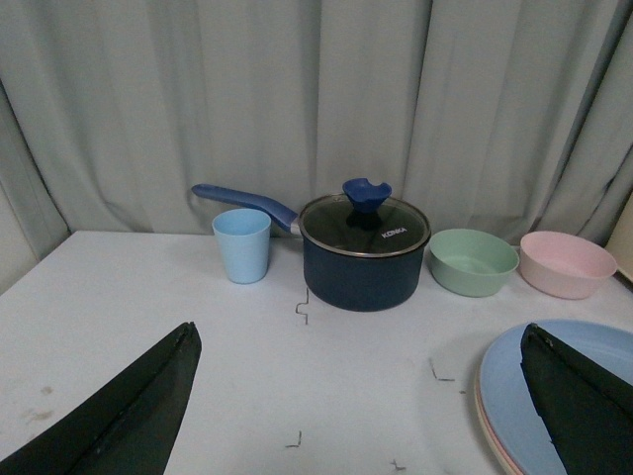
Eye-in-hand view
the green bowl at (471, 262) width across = 117 mm
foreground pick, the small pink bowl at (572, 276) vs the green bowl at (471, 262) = the small pink bowl
